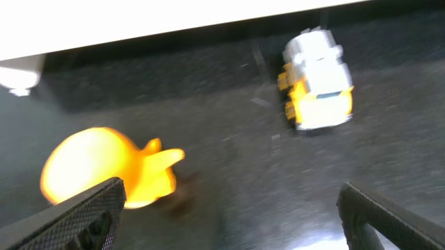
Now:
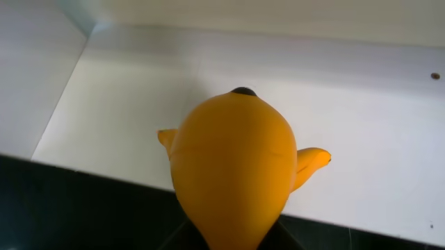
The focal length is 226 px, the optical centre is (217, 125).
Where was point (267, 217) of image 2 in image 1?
moved
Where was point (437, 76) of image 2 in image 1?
out of view
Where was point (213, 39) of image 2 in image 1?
out of view
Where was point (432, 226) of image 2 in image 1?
out of view
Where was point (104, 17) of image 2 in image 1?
out of view
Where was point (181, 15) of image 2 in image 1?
out of view
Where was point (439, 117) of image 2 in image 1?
out of view
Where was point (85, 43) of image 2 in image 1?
out of view
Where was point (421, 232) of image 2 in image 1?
out of view
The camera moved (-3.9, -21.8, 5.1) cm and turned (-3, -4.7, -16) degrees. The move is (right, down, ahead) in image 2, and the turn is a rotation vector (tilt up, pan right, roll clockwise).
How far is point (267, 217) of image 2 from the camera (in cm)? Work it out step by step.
Same point in image 1: it moved, so can't triangulate
Estimated depth ≈ 6.3 cm
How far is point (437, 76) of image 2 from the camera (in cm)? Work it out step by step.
Same point in image 1: out of view, so can't triangulate
Estimated depth ≈ 22.9 cm
